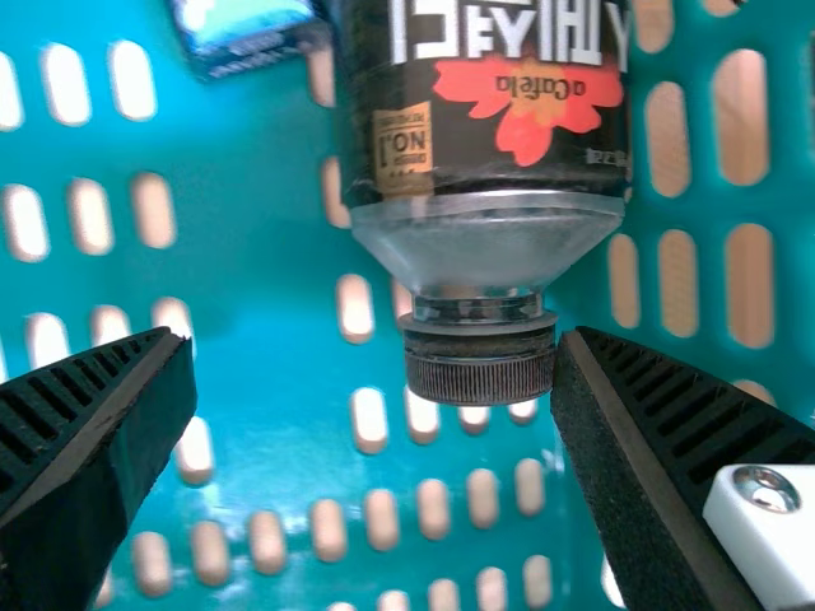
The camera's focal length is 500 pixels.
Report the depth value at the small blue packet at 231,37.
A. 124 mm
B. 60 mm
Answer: A. 124 mm
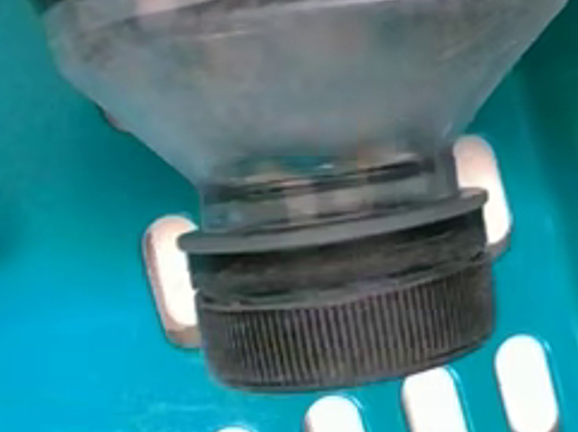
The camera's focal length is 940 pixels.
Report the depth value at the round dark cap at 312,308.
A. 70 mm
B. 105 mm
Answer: B. 105 mm
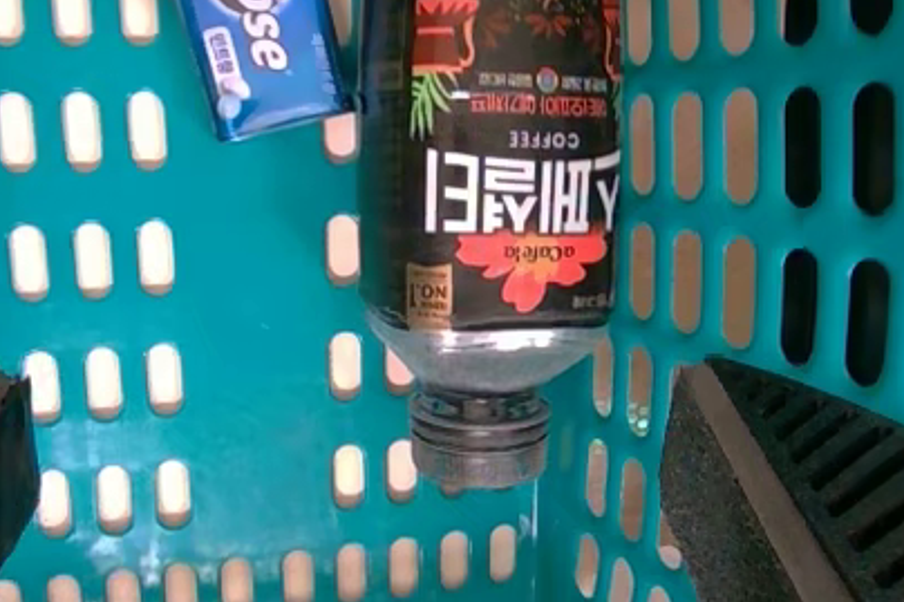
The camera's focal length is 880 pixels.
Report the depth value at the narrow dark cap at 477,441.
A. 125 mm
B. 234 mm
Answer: B. 234 mm
